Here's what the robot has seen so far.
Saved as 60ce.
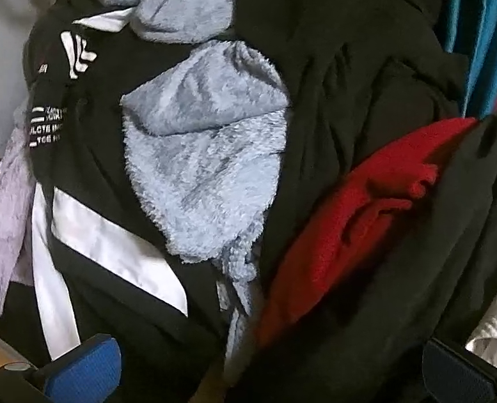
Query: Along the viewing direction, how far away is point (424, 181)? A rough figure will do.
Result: 32 centimetres
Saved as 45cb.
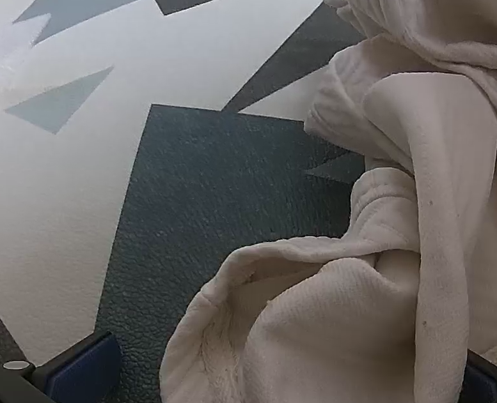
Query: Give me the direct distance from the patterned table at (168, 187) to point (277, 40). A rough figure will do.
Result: 13 centimetres
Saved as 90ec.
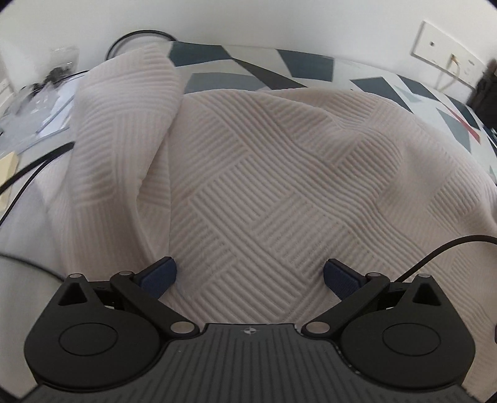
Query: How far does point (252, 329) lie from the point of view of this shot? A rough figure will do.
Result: 6 centimetres
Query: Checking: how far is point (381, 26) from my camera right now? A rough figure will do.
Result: 28 centimetres
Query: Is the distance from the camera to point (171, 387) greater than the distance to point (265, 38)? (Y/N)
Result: N
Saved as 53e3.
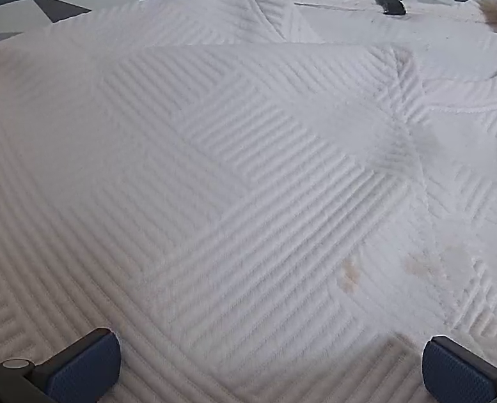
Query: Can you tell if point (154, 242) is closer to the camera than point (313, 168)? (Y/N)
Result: Y
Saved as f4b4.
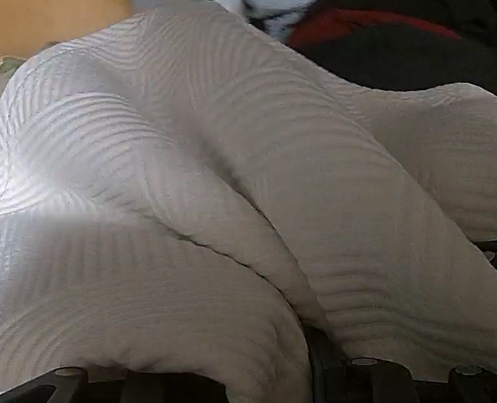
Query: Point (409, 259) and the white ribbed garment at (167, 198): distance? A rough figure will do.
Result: 6 centimetres
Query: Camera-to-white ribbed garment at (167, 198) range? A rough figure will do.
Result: 12 centimetres
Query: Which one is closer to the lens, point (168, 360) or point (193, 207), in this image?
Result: Point (168, 360)
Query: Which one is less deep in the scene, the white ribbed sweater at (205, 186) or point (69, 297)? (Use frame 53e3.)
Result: Point (69, 297)
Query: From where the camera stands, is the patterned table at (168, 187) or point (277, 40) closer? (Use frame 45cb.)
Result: The patterned table at (168, 187)
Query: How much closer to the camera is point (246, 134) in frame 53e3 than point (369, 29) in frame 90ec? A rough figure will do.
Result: 8 centimetres
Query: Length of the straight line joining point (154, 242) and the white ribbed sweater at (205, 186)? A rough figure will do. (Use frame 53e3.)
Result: 3 centimetres
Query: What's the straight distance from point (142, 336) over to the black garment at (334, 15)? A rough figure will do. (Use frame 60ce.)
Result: 31 centimetres
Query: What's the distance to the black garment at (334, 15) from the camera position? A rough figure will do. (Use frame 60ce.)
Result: 37 centimetres
